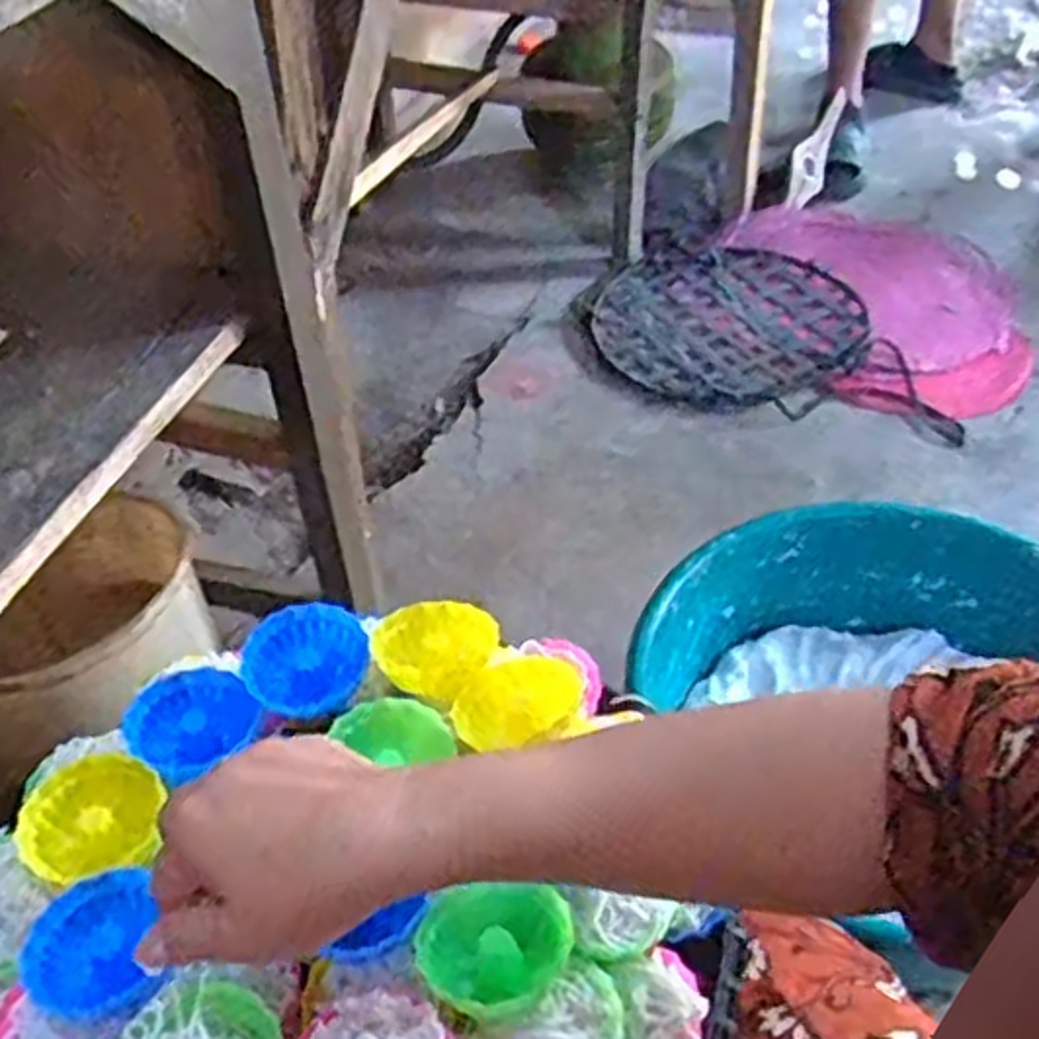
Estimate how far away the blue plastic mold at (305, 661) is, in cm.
56.7
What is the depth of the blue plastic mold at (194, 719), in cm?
55.4
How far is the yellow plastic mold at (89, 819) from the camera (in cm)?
50.9
